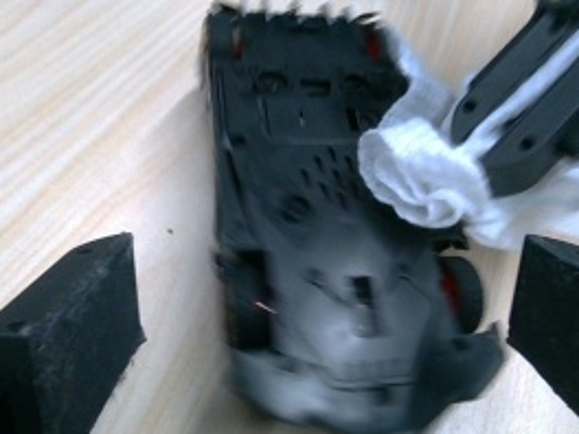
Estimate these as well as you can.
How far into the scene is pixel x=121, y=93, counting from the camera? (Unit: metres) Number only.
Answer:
0.194
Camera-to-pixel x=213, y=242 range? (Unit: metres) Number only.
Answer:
0.155
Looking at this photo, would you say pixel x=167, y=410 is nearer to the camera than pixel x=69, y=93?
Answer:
yes
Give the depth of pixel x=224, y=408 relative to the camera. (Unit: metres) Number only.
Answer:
0.124
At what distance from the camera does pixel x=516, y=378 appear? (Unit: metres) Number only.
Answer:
0.136
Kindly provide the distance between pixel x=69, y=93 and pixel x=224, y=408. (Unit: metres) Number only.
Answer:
0.141
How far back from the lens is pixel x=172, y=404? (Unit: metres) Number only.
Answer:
0.123
